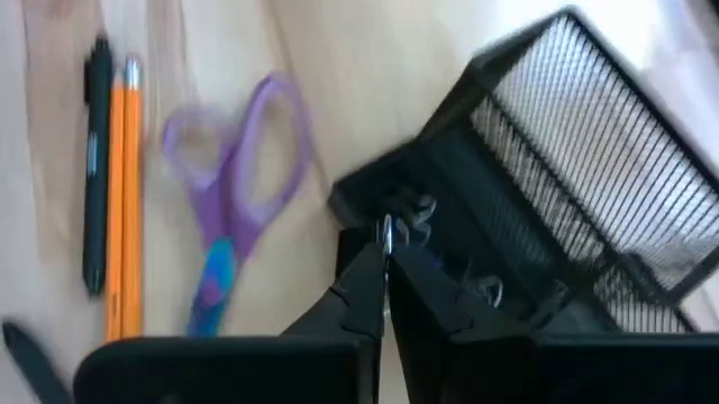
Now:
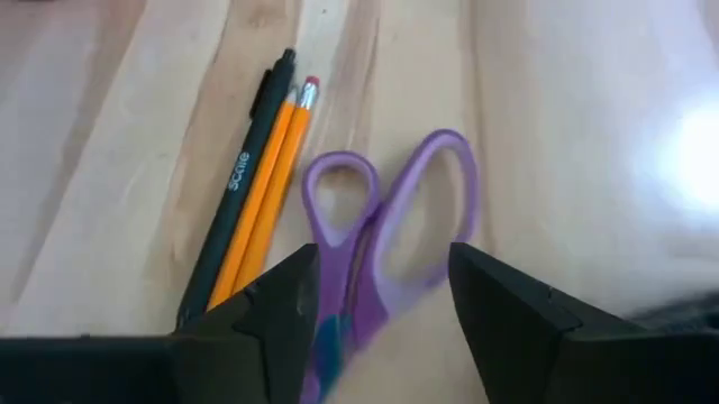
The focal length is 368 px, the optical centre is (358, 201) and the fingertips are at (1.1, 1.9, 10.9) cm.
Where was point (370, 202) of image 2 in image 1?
[223, 147]
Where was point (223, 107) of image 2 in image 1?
[56, 101]
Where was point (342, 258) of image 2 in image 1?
[211, 195]
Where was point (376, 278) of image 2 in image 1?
[244, 203]
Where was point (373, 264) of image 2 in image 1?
[240, 192]
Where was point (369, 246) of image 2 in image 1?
[232, 179]
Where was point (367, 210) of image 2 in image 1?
[223, 154]
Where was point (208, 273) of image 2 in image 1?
[97, 245]
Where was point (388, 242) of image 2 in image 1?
[248, 173]
